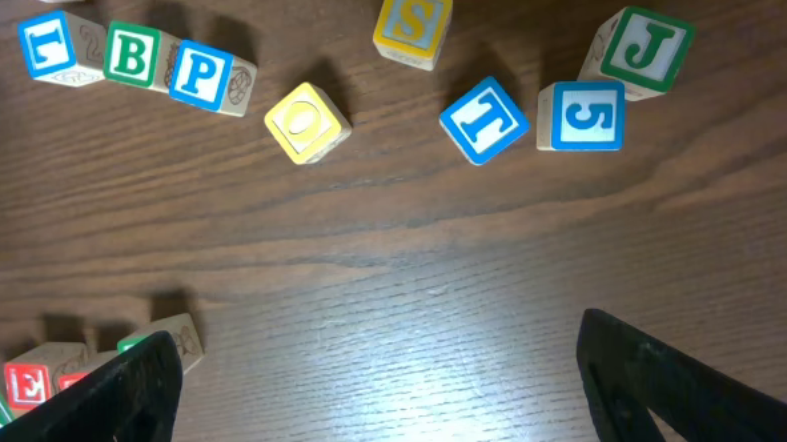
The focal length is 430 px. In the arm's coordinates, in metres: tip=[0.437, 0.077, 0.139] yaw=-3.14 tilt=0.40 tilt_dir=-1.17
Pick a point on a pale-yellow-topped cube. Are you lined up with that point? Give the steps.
Pale-yellow-topped cube: pixel (308, 124)
Where the gripper would land: (409, 249)
Error right in the picture ≈ -0.048 m
Error up in the picture ≈ 0.065 m
Picture right, in the arm's axes = (cos(yaw), sin(yaw)) = (cos(-3.14), sin(-3.14)) = (-1.000, -0.002)
Picture up, in the arm's axes = (-sin(yaw), cos(yaw)) = (0.002, -1.000)
Move = error right × picture right + error up × picture up = -0.048 × (-1.000, -0.002) + 0.065 × (0.002, -1.000) = (0.048, -0.065) m
Goal = tip + move = (0.437, 0.077) + (0.048, -0.065) = (0.485, 0.012) m
Distance to move = √(0.048² + (-0.065)²) = 0.081 m
Lined up (within 0.02 m)? 0.081 ≥ 0.02, so no
